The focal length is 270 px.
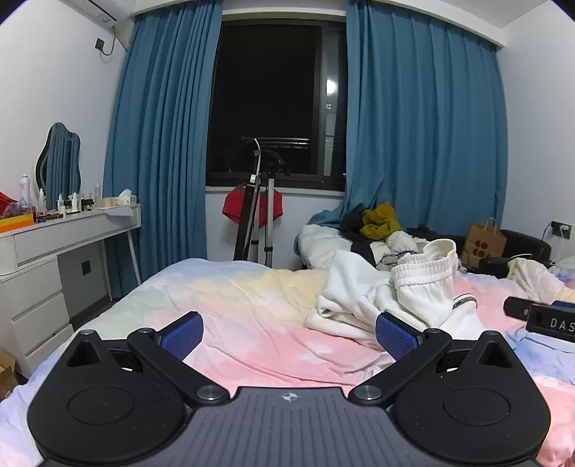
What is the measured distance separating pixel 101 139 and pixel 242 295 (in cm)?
209.5

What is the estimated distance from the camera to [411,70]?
1550 millimetres

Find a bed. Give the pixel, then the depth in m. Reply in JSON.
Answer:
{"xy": [252, 323], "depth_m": 0.524}

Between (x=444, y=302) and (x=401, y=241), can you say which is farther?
(x=401, y=241)

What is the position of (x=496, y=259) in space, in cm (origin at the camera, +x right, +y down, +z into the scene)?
(103.7, 4.2, 108.1)

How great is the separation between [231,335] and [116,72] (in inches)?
100.15

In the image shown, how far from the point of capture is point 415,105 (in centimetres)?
160.7

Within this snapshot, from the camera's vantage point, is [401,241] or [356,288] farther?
[401,241]

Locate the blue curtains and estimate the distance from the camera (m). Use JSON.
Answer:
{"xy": [424, 137], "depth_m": 1.671}

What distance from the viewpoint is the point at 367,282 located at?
54.4 centimetres

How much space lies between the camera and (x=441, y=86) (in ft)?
5.008

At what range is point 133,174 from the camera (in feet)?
6.084

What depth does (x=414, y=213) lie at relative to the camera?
69.83 inches

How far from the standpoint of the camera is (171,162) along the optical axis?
180.9 cm

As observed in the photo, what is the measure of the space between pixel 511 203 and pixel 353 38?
71.21 inches

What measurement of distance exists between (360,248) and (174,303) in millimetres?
1031

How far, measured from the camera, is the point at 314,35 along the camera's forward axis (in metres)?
1.736

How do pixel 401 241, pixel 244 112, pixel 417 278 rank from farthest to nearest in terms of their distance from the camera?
pixel 244 112 → pixel 401 241 → pixel 417 278

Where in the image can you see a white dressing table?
(54, 248)

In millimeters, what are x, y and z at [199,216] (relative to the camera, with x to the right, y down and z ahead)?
(-686, -256, 1912)
